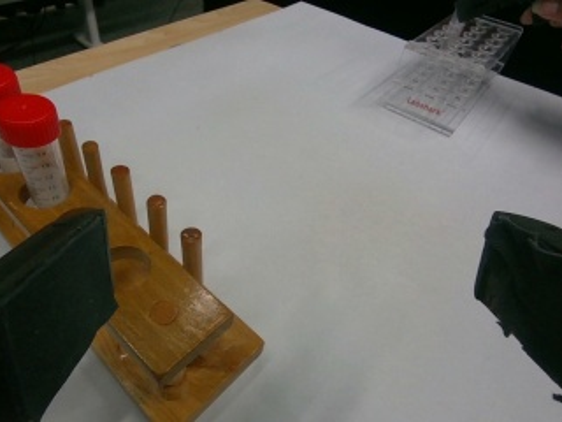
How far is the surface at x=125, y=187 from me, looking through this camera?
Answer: Approximately 8.0 in.
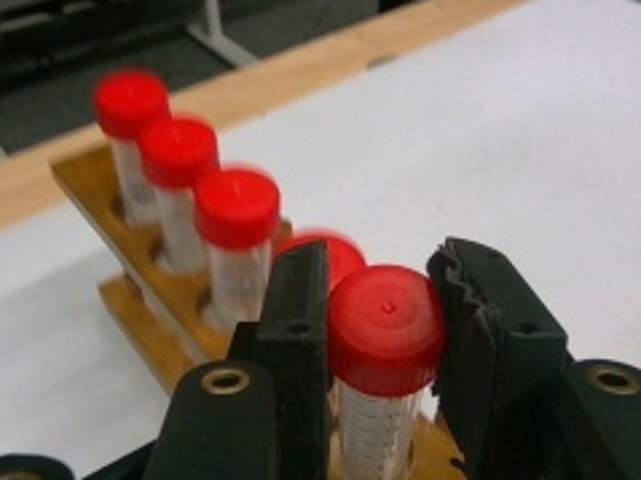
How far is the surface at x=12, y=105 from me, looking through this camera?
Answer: Approximately 62.9 in.
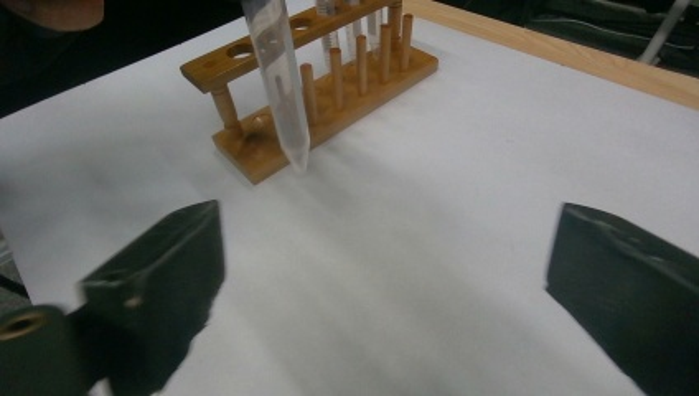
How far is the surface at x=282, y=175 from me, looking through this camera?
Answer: Approximately 12.1 in.
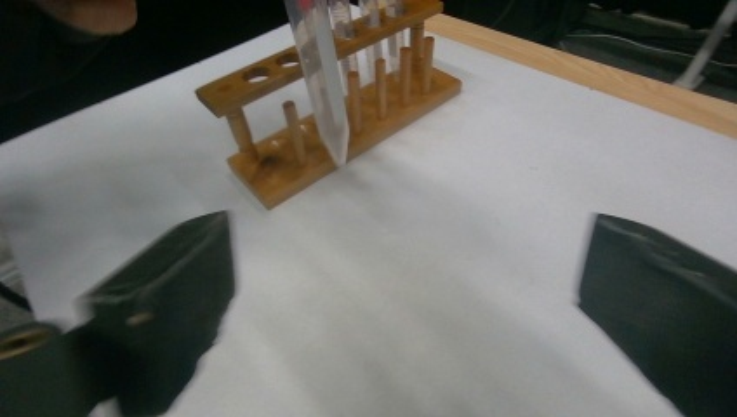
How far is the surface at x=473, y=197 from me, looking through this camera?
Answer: Approximately 12.0 in.
